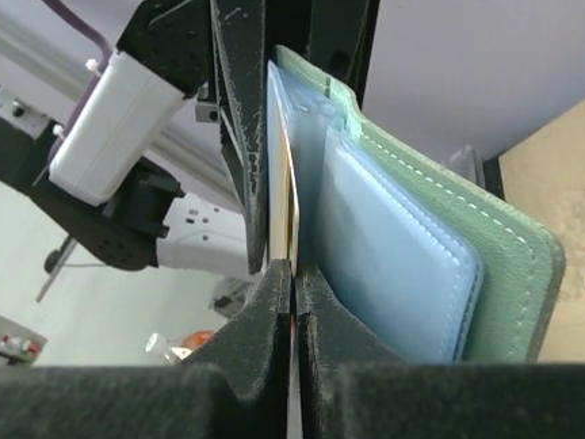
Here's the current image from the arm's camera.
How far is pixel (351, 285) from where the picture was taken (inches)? 5.1 in.
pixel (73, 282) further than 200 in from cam No.
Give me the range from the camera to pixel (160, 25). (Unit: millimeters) 345 mm.
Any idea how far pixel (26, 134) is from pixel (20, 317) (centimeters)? 170.2 cm.
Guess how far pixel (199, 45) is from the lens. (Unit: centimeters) 34.9 cm.
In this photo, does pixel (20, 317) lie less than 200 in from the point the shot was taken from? Yes.
